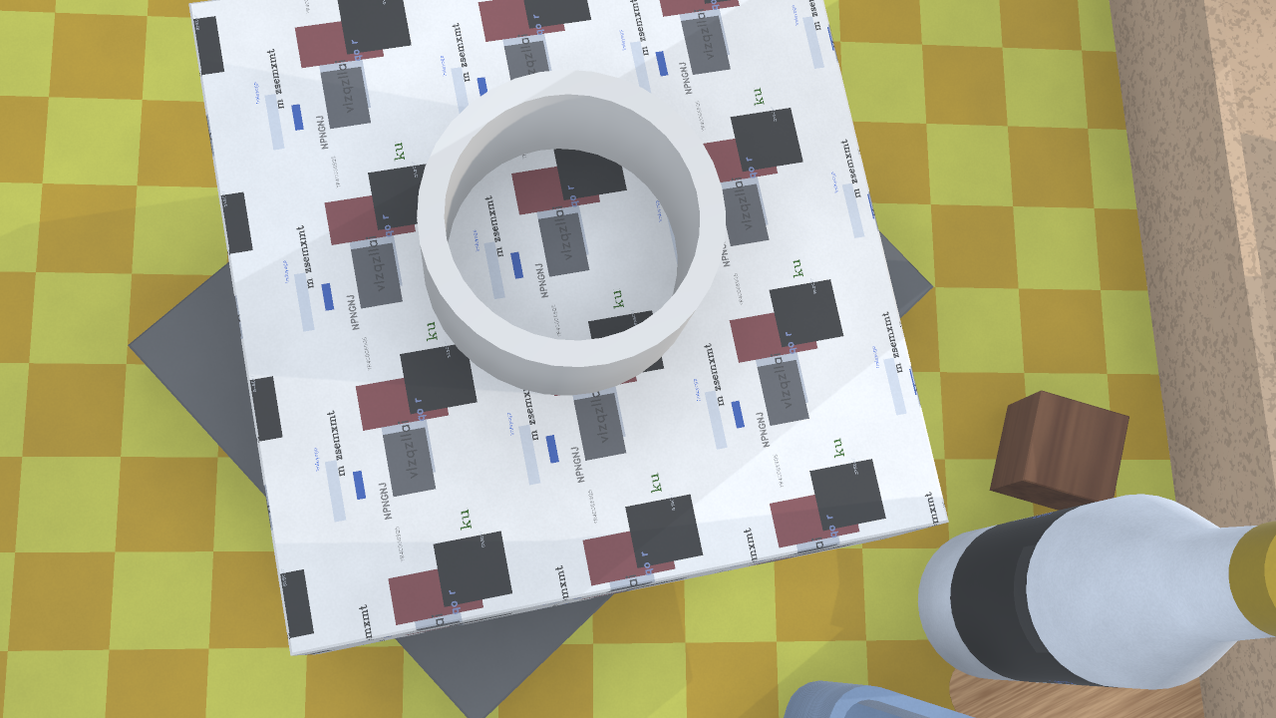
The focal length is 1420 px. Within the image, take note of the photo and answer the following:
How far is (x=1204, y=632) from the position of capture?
0.390 meters

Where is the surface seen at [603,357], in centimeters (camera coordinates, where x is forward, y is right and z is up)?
(41.3, -1.0, 0.0)

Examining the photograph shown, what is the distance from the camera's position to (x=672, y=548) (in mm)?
452

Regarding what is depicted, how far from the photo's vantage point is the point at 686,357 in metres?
0.465

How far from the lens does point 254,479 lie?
0.518 metres

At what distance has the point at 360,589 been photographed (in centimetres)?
43.9

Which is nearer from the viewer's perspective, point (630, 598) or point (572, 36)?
point (572, 36)

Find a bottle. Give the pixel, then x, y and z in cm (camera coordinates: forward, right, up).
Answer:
(1100, 594), at (42.0, 13.7, -7.0)

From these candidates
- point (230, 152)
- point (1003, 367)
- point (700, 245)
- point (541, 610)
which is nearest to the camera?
point (700, 245)

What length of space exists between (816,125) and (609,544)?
160 millimetres

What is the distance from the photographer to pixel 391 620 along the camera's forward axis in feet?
1.437

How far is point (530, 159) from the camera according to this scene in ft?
1.550

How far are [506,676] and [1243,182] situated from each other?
0.335 m

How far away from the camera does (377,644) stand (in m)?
0.545

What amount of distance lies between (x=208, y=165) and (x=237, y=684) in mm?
206

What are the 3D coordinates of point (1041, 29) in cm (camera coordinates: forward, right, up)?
(62.9, 17.9, 14.6)

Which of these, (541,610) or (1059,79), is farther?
(1059,79)

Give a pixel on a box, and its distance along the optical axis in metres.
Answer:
[554, 250], 0.467 metres

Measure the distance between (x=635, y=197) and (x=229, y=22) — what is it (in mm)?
146
